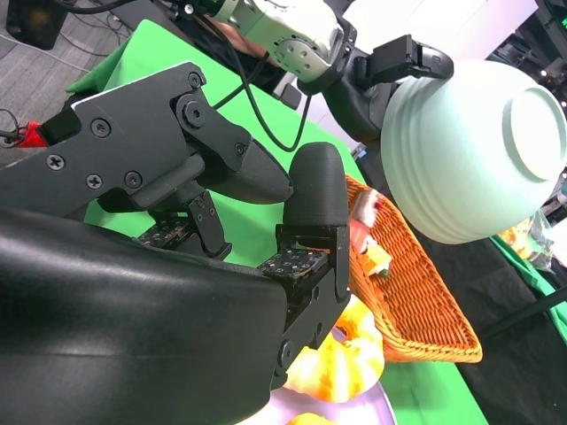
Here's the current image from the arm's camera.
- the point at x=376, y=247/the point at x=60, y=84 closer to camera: The point at x=376, y=247
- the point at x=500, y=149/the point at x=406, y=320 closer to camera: The point at x=500, y=149
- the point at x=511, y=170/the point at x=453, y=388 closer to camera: The point at x=511, y=170
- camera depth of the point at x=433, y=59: 32.0 cm
